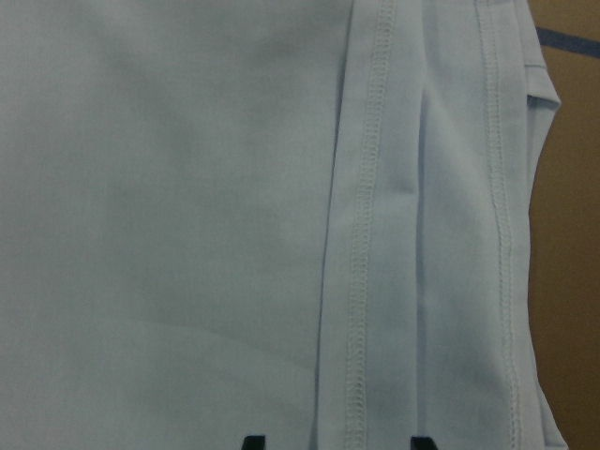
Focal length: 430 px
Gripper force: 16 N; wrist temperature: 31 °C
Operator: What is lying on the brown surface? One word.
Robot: Fabric
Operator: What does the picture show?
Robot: A close view of pale, plain fabric with stitched hems lying on a brown surface, with two dark gripper tips at the bottom edge.
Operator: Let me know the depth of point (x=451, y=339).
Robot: 18.8 centimeters
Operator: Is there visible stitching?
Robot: Yes, lines of stitching run along the hems.
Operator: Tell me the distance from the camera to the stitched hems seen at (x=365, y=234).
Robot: 19.8 centimeters
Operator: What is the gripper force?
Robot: The gripper force is 16 N.
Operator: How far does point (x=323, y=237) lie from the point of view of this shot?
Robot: 19.9 centimeters
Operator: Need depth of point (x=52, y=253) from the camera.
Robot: 19.2 centimeters
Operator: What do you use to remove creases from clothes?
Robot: An iron
